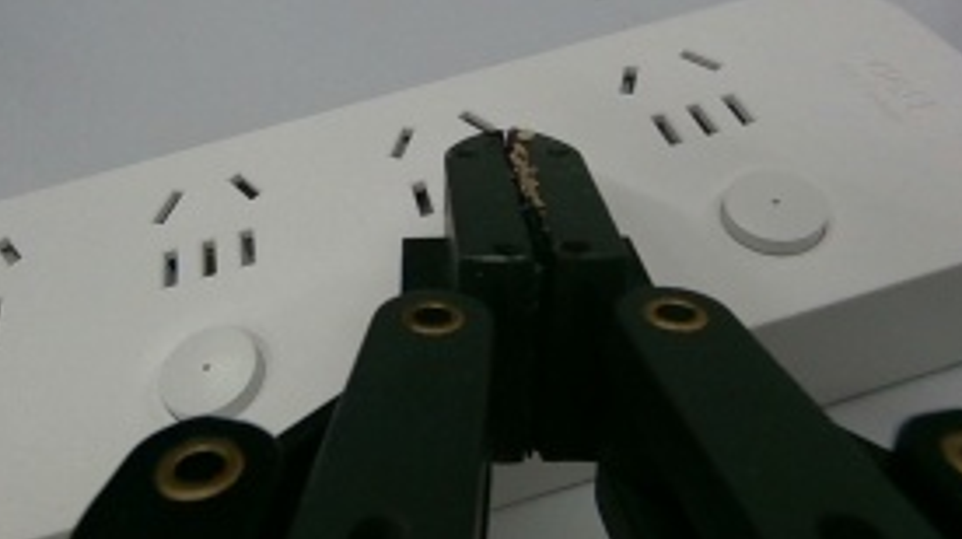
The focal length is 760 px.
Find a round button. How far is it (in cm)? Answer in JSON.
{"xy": [771, 208], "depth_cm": 10.9}
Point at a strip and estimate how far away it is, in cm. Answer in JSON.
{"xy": [225, 278], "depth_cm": 11.7}
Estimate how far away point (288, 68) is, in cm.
21.2
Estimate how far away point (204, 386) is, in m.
0.102
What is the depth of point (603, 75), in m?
0.138
